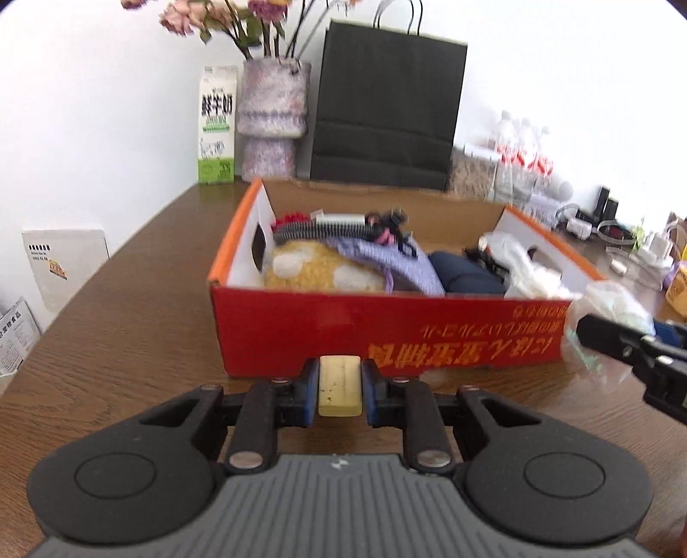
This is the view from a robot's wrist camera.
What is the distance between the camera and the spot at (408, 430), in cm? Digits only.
7.1
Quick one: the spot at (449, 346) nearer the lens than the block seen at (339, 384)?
no
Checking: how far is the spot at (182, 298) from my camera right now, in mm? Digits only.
260
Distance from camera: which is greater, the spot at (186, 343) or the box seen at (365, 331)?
spot at (186, 343)
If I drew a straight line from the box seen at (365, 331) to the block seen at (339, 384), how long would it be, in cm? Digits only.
5.5
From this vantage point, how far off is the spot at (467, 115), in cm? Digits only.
59.7
